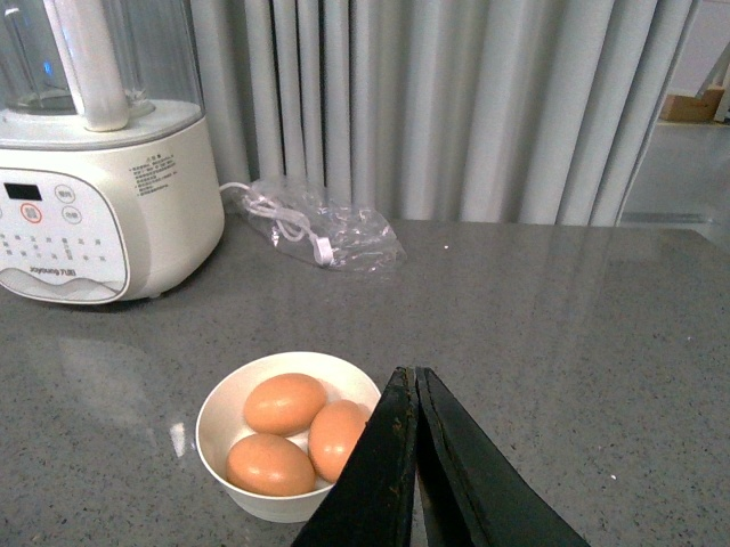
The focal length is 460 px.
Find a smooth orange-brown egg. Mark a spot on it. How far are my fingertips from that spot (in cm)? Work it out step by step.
Where the fingertips would meet: at (401, 381), depth ≈ 10.0 cm
Smooth orange-brown egg: at (265, 464), depth ≈ 26.1 cm
Ahead = object depth - fingertip depth = 26.1 - 10.0 = 16.1 cm
Right of the fingertips ≈ -6.6 cm
Down from the fingertips ≈ 8.5 cm
Distance = sqrt(ahead^2 + right^2 + down^2) = sqrt(16.1^2 + (-6.6)^2 + 8.5^2) = 19.4 cm
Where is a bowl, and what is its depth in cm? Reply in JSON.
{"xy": [221, 426], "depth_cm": 30.1}
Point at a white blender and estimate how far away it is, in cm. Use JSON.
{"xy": [112, 207], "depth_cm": 37.9}
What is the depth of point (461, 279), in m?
0.532
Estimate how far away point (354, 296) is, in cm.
49.5
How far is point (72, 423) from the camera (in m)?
0.336
